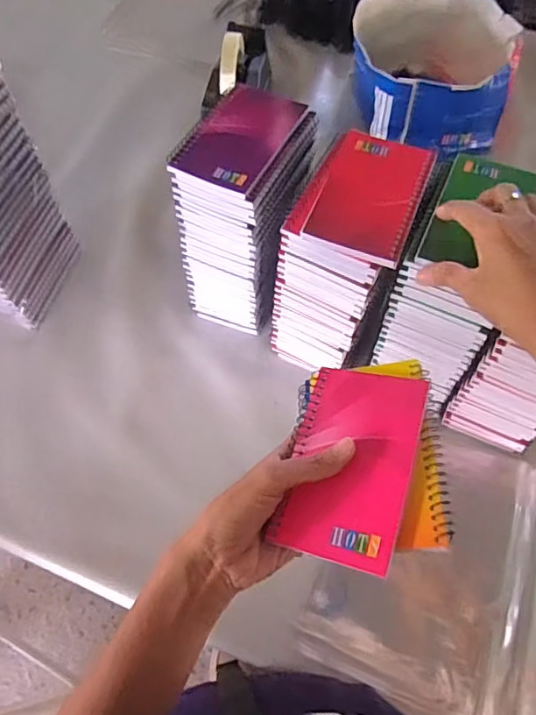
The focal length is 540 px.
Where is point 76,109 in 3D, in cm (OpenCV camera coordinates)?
(-28.7, -37.2, 80.8)

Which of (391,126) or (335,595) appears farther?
(391,126)

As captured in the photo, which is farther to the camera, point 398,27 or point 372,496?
point 398,27

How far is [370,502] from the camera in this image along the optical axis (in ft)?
1.131

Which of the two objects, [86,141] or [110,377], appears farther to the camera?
[86,141]

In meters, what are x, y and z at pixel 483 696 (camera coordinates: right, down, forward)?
(0.194, 0.305, 0.485)

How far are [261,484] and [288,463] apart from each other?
2.2 cm

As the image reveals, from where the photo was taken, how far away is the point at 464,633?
0.522m

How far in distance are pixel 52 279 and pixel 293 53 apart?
54.2 cm

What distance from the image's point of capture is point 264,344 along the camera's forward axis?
0.646m

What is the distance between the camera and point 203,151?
47.5 cm

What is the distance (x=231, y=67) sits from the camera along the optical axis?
0.687 metres

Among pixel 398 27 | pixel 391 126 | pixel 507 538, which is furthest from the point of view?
pixel 398 27

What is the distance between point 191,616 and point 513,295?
0.948ft

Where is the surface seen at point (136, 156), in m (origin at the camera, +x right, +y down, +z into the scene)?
(-0.191, -0.291, 0.781)

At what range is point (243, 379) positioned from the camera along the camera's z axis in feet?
2.063

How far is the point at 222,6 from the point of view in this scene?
90.0 centimetres

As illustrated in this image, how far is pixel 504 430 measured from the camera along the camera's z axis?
56.6 cm

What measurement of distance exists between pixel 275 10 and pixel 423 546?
0.867m

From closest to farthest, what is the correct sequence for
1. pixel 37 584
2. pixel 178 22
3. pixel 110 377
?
pixel 110 377, pixel 178 22, pixel 37 584

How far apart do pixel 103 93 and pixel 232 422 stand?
577mm

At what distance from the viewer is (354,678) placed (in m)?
0.485

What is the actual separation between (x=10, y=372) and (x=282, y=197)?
358mm
